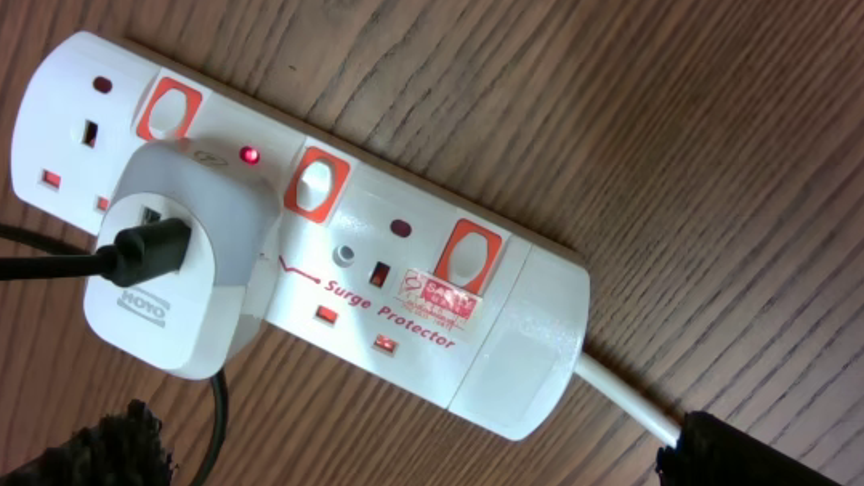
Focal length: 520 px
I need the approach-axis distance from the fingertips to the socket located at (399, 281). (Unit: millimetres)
78 mm.

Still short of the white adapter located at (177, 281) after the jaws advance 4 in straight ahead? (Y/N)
N.

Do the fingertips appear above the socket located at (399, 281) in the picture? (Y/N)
N.

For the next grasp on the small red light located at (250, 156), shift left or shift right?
Left.

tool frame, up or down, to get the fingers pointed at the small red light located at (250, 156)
Up.

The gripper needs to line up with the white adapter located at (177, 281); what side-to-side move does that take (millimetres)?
70 mm left.

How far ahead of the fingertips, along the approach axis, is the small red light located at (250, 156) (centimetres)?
9.5 cm.

